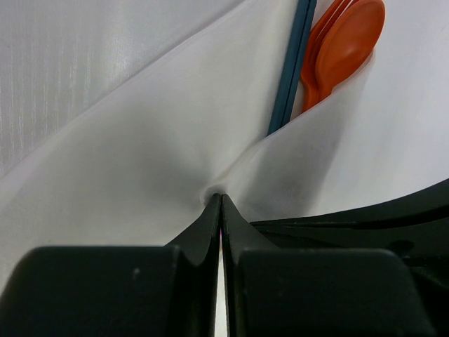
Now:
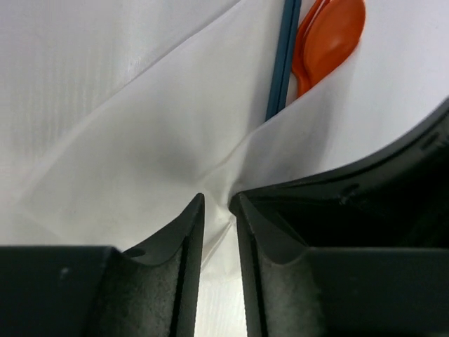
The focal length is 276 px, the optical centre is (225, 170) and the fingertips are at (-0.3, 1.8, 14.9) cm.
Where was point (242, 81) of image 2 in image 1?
[246, 87]
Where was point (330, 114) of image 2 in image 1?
[337, 127]
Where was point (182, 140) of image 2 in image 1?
[177, 152]
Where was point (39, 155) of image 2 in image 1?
[2, 176]
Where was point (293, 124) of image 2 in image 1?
[300, 138]
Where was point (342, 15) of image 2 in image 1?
[360, 21]
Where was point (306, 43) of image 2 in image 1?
[320, 49]
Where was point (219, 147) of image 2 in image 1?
[218, 159]
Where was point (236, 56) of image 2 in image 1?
[241, 59]
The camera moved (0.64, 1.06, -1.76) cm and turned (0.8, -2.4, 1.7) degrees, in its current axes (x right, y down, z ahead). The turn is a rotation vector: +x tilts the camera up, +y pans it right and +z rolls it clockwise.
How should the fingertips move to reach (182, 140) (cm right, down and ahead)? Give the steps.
Match in image 1: (177, 152)
Lens distortion: small
Without the rotation = (177, 152) rotated by (-0.8, 2.4, -1.7) degrees = (188, 157)
Disparity in y = 157 - 140 = 17 px
Pixels from centre = 157 - 170 = -13 px
Depth = (focal length * move down - pixels from centre * move ahead) / disparity = (276 * 1.06 - (-13) * (-1.76)) / 17 = (292.56 - 22.88) / 17 = 269.68 / 17 = 15.9 cm
Right of the camera = (x - centre x) * depth / focal length = (182 - 225) * 15.9 / 276 = -2.5 cm
Down from the camera = (y - centre y) * depth / focal length = (140 - 170) * 15.9 / 276 = -1.7 cm
From the fingertips = (right, down, depth) - fingertips = (-2.5, -1.7, 15.9) - (-0.3, 1.8, 14.9) = (-2.2, -3.5, 1.0) cm
Is that point where the fingertips would close? no
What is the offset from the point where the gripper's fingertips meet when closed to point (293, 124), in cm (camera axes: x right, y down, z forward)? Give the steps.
Match in image 1: (300, 138)
Lens distortion: small
Without the rotation = (300, 138) rotated by (-0.8, 2.4, -1.7) degrees = (311, 139)
Disparity in x = 311 - 293 = 18 px
Pixels from centre = 311 - 225 = 86 px
Depth = (focal length * move right - pixels from centre * move ahead) / disparity = (276 * 0.64 - 86 * (-1.76)) / 18 = (176.64 - (-151.36)) / 18 = 328 / 18 = 18.2 cm
Right of the camera = (x - centre x) * depth / focal length = (293 - 225) * 18.2 / 276 = 4.5 cm
Down from the camera = (y - centre y) * depth / focal length = (124 - 170) * 18.2 / 276 = -3.0 cm
From the fingertips = (right, down, depth) - fingertips = (4.5, -3.0, 18.2) - (-0.3, 1.8, 14.9) = (4.8, -4.8, 3.3) cm
Is that point where the fingertips would close? no
